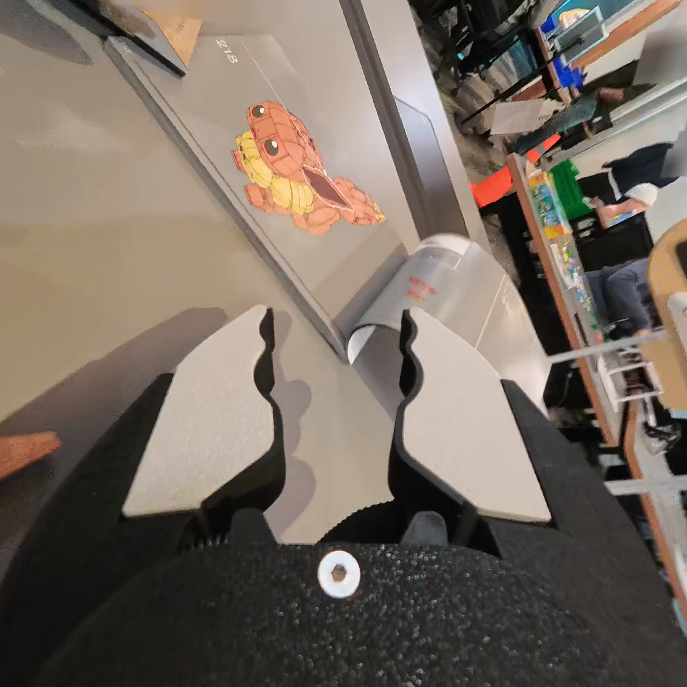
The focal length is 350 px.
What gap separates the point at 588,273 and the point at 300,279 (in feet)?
7.375

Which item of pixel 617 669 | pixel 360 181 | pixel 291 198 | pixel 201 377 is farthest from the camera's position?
pixel 360 181

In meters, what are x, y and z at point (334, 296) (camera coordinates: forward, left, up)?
(0.212, 0.006, 0.030)

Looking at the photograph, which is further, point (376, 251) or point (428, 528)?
point (376, 251)

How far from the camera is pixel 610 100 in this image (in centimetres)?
333.5

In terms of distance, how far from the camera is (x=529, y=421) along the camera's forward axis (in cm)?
8.2

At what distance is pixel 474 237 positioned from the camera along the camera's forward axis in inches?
17.04

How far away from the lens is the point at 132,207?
0.475ft

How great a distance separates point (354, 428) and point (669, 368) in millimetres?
1728

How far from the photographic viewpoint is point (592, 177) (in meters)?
3.192

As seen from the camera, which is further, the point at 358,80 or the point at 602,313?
the point at 602,313

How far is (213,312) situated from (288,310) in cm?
4.4

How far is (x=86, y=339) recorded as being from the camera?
0.406 ft

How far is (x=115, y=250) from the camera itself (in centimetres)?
13.6

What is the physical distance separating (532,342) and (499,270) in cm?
6.0

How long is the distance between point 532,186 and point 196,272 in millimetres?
1616

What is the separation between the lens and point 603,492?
0.222 feet

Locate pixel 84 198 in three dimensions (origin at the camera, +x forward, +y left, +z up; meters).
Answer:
(0.132, 0.101, 0.057)

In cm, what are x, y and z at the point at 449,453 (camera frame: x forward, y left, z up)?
(7.4, -2.2, -2.3)

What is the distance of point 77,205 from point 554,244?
1.699 m

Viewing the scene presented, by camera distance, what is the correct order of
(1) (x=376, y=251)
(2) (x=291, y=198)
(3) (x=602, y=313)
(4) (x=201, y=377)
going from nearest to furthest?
(4) (x=201, y=377), (2) (x=291, y=198), (1) (x=376, y=251), (3) (x=602, y=313)

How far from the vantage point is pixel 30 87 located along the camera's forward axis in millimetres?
127

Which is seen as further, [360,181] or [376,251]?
[360,181]
